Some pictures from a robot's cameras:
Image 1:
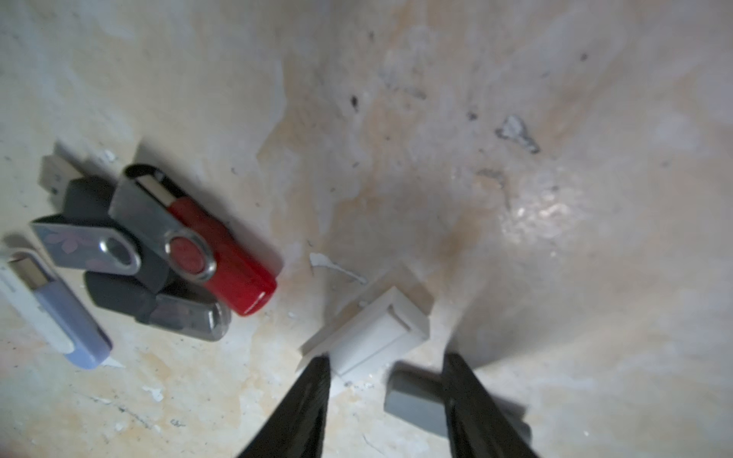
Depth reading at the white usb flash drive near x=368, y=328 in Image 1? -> 8.3 centimeters.
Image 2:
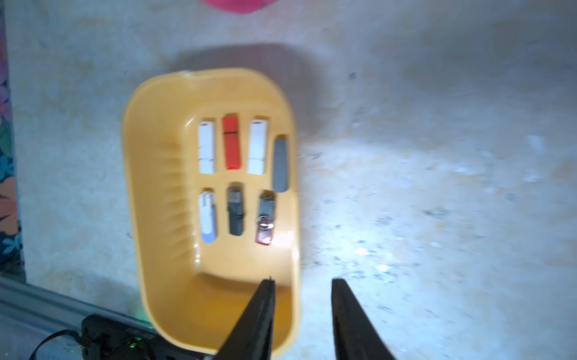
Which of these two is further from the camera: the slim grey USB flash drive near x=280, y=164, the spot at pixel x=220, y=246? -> The spot at pixel x=220, y=246.
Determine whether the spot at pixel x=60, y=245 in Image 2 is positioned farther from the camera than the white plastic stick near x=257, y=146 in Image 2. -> Yes.
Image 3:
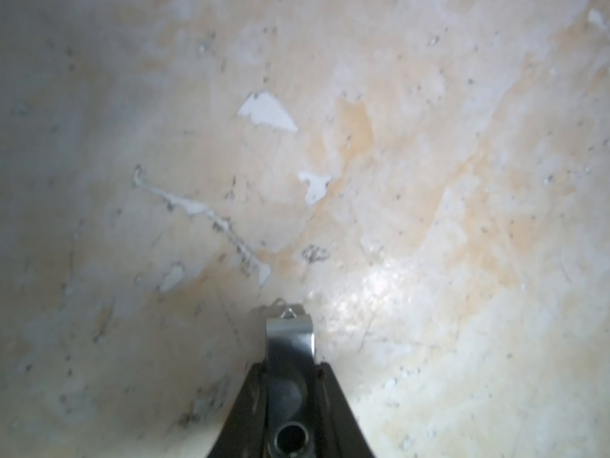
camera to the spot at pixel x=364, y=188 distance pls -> 9.3 centimeters.
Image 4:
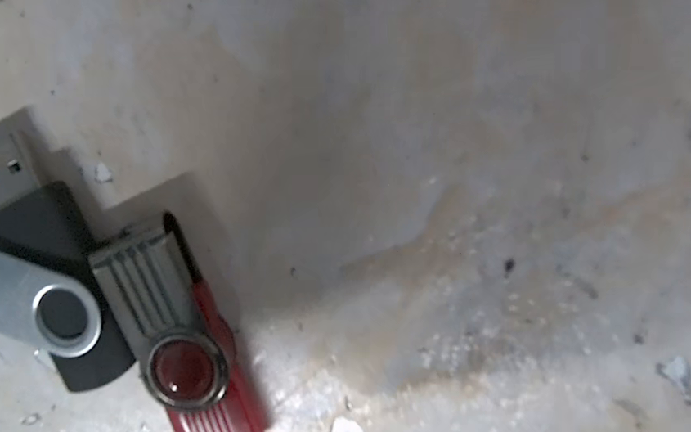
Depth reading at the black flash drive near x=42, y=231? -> 10.3 centimeters.
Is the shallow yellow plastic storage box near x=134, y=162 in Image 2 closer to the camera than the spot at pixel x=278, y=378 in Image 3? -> No.
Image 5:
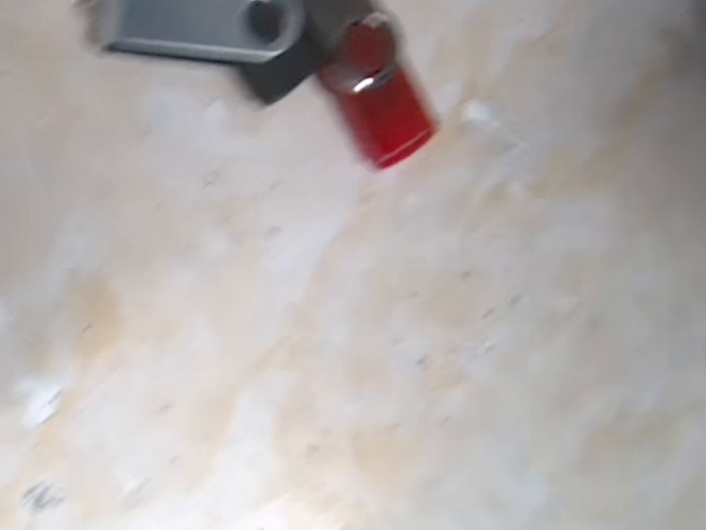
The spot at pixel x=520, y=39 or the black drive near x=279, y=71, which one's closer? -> The black drive near x=279, y=71.
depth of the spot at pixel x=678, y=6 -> 25.3 centimeters.
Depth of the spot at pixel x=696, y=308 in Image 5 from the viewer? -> 25.4 centimeters.
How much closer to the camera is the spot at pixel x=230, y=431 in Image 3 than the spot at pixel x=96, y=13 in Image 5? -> 11.3 centimeters.
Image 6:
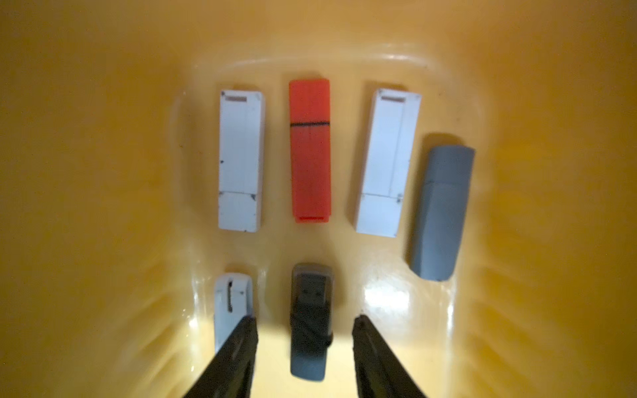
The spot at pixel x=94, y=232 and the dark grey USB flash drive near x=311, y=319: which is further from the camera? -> The dark grey USB flash drive near x=311, y=319.
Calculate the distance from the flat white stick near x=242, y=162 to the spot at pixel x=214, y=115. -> 2.5 centimeters.
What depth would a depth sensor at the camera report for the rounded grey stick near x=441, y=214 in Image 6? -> 9.6 centimeters.
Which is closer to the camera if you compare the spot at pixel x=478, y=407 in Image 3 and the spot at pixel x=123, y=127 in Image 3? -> The spot at pixel x=123, y=127 in Image 3.
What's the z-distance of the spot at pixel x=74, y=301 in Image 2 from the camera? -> 31.4 centimeters.
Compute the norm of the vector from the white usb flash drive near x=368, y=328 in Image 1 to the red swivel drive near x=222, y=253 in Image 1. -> 5.2 centimeters.
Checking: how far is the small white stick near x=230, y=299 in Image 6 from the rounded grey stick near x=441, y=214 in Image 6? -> 10.1 centimeters.
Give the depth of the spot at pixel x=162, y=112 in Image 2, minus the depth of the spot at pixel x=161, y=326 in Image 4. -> 9.1 centimeters.
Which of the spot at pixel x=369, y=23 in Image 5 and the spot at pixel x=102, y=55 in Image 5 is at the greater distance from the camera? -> The spot at pixel x=369, y=23 in Image 5.
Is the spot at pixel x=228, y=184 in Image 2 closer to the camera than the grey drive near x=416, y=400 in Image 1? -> No.
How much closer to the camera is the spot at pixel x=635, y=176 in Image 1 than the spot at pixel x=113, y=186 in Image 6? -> 2.0 centimeters.
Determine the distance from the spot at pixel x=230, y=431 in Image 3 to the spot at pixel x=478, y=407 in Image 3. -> 10.5 centimeters.
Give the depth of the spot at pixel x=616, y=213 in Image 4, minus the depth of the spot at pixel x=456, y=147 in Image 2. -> -7.4 centimeters.
